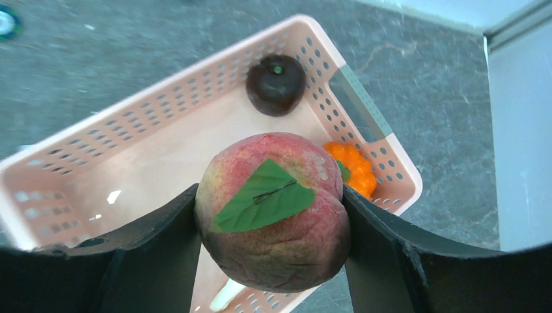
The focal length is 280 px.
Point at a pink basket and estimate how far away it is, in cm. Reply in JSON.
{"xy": [108, 169], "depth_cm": 28.2}
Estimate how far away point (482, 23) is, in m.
0.44
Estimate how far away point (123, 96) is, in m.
0.30
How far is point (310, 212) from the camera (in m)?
0.10
